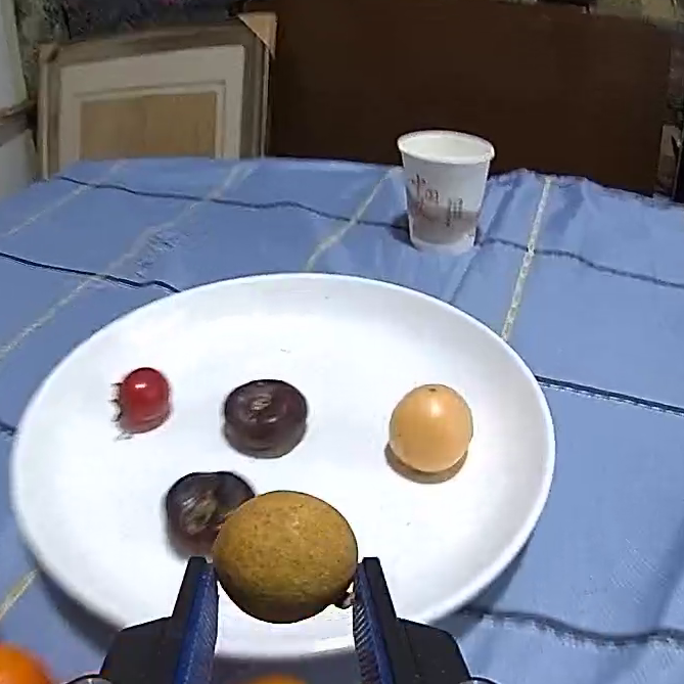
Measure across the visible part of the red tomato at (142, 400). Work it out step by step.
True size ≈ 3.2 cm
Edge pixels: (140, 368), (144, 430)
Size in pixels = √((144 − 140)² + (430 − 368)²) = 62 px
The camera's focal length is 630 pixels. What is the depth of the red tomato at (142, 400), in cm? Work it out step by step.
Depth = focal length × true size ÷ size in pixels = 630 × 3.2 ÷ 62 = 32.5 cm
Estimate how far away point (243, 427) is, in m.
0.30
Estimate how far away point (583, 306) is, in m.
0.41
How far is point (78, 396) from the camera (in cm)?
32.9
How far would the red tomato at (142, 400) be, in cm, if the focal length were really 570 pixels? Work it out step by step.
Depth = focal length × true size ÷ size in pixels = 570 × 3.2 ÷ 62 = 29.4 cm
